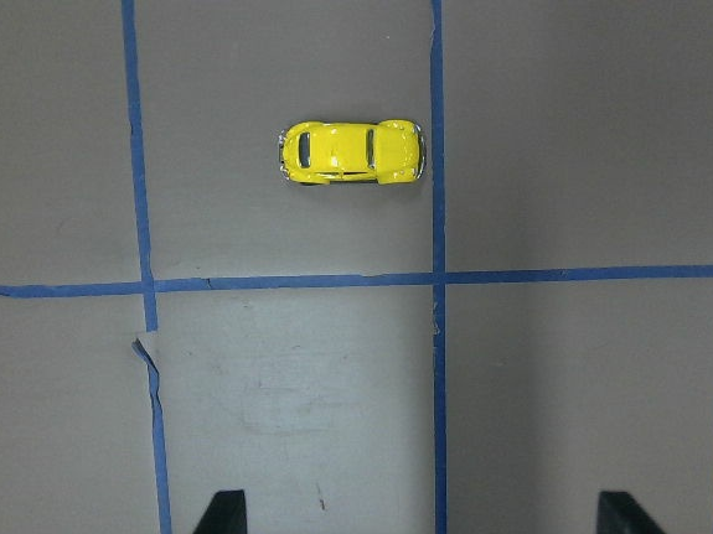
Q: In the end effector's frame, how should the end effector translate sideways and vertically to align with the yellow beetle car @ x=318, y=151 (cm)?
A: The gripper should go 5.6 centimetres to the left and 13.7 centimetres up.
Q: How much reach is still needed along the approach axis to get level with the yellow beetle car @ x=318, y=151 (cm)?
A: About 28.6 centimetres.
